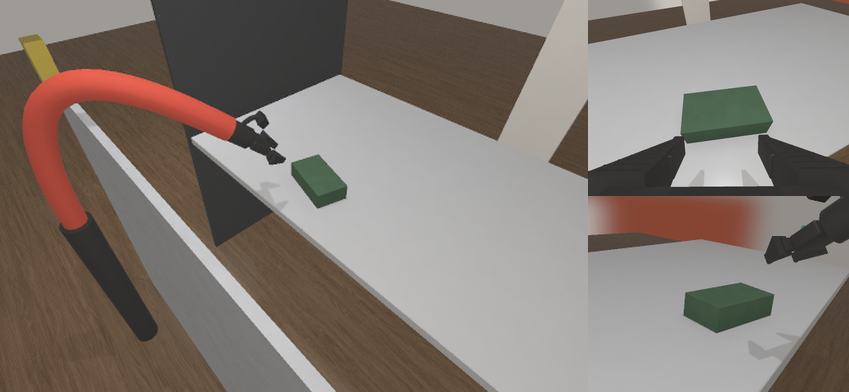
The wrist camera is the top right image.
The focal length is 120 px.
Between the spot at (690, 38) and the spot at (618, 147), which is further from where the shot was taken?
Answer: the spot at (690, 38)
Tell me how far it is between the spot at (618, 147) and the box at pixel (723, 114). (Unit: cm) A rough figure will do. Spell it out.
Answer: twenty-five centimetres
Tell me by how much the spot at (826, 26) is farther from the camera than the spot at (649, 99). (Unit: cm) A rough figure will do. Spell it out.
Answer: twenty-nine centimetres
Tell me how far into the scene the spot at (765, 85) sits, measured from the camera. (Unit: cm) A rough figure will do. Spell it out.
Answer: thirty-nine centimetres
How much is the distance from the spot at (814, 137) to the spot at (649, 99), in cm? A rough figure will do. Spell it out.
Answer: forty-five centimetres
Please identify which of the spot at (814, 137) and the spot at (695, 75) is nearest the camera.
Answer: the spot at (814, 137)
